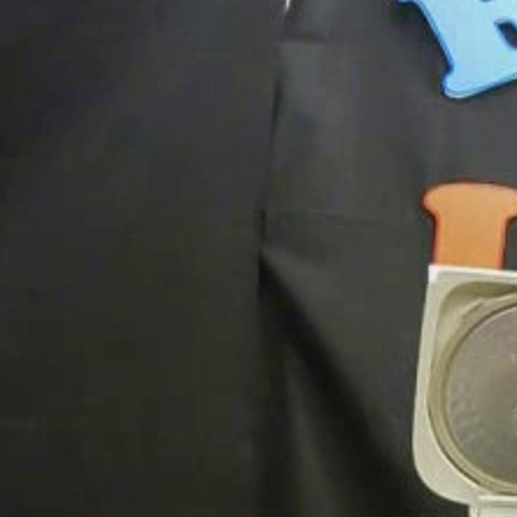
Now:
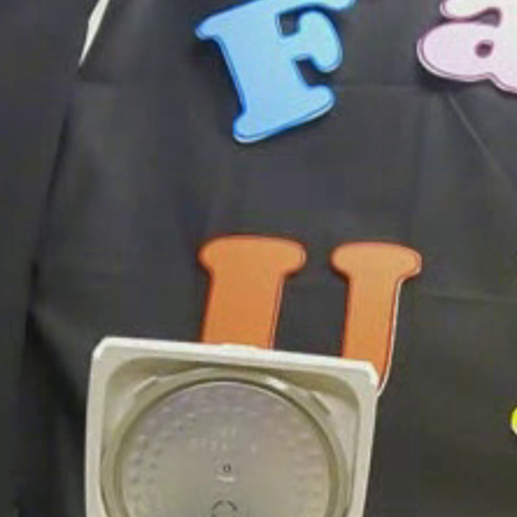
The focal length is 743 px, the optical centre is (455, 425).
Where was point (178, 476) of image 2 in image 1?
[495, 388]
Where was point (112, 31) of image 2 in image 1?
out of view
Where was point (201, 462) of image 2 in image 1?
out of view
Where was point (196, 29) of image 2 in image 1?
out of view
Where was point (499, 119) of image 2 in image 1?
out of view
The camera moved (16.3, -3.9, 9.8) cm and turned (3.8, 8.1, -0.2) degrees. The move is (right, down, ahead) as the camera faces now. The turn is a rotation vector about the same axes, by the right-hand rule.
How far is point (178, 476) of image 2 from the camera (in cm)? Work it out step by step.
Same point in image 1: (495, 388)
Lens distortion: too large to triangulate
Depth by eye ≈ 56.3 cm
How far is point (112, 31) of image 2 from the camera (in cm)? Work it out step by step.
Same point in image 1: out of view, so can't triangulate
Depth by eye ≈ 97.2 cm
